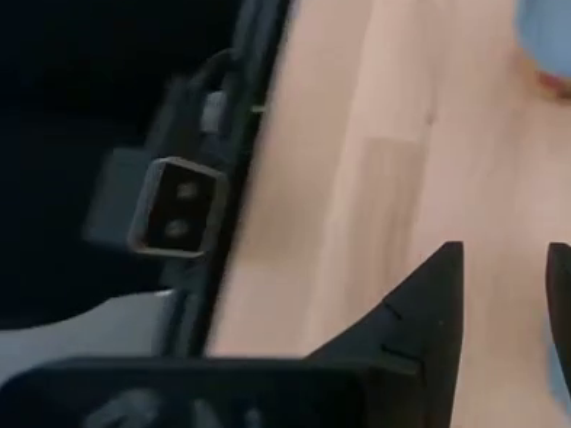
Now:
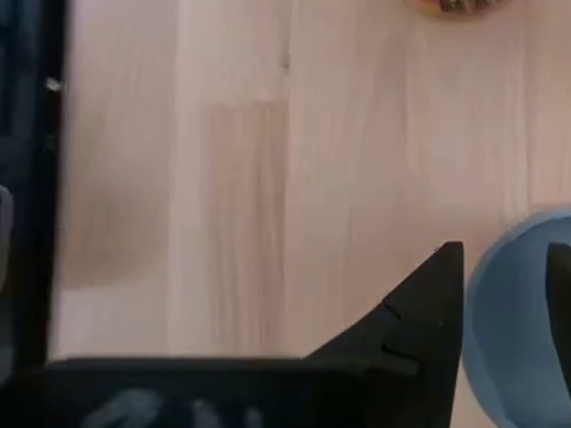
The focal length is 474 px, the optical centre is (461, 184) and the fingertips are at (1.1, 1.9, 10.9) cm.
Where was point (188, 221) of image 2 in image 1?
[338, 225]
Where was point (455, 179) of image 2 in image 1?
[550, 228]
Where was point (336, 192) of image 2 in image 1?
[454, 223]
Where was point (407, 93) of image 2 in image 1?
[520, 156]
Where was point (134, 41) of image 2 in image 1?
[321, 86]
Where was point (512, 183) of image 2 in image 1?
out of view
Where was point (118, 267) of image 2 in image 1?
[280, 252]
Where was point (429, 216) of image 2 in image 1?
[527, 255]
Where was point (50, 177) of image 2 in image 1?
[244, 176]
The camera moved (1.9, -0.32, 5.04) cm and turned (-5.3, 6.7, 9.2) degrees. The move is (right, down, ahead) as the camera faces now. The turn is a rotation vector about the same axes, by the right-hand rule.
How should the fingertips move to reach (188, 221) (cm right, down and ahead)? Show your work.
In image 1: (338, 225)
Lens distortion: small
With the camera's turn undone = (338, 225) rotated by (5.3, -6.7, -9.2) degrees = (283, 206)
Parallax in x = 283 - 188 = 95 px
Pixels from centre = 283 - 461 = -178 px
Depth = (focal length * move right - pixels from centre * move ahead) / parallax = (474 * 1.9 - (-178) * 5.04) / 95 = (900.6 - (-897.12)) / 95 = 1797.72 / 95 = 18.9 cm
Right of the camera = (x - centre x) * depth / focal length = (188 - 461) * 18.9 / 474 = -10.9 cm
Down from the camera = (y - centre y) * depth / focal length = (221 - 184) * 18.9 / 474 = 1.5 cm
Offset = (right, down, depth) - fingertips = (-10.9, 1.5, 18.9) - (1.1, 1.9, 10.9) = (-12.0, -0.4, 8.0) cm
If I closed now, would that point be between the fingertips? no
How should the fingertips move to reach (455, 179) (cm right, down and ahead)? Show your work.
In image 1: (550, 228)
Lens distortion: small
With the camera's turn undone = (550, 228) rotated by (5.3, -6.7, -9.2) degrees = (496, 174)
Parallax in x = 496 - 455 = 41 px
Pixels from centre = 496 - 461 = 35 px
Depth = (focal length * move right - pixels from centre * move ahead) / parallax = (474 * 1.9 - 35 * 5.04) / 41 = (900.6 - 176.4) / 41 = 724.2 / 41 = 17.7 cm
Right of the camera = (x - centre x) * depth / focal length = (455 - 461) * 17.7 / 474 = -0.2 cm
Down from the camera = (y - centre y) * depth / focal length = (179 - 184) * 17.7 / 474 = -0.2 cm
Offset = (right, down, depth) - fingertips = (-0.2, -0.2, 17.7) - (1.1, 1.9, 10.9) = (-1.3, -2.1, 6.8) cm
If I closed now, would that point be between the fingertips? no
